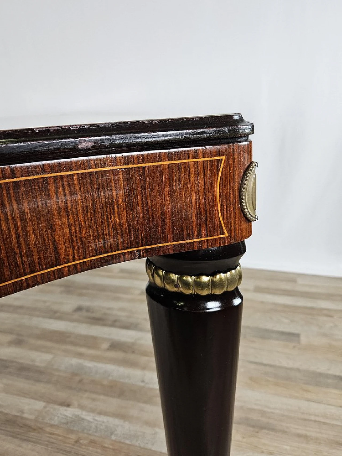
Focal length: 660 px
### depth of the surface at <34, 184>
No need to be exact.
Roughly 43 centimeters

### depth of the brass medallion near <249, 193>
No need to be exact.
Roughly 51 centimeters

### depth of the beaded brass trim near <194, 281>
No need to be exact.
Roughly 53 centimeters

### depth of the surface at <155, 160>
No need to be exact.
Roughly 47 centimeters

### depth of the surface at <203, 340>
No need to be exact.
Roughly 54 centimeters

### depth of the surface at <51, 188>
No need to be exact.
Roughly 44 centimeters

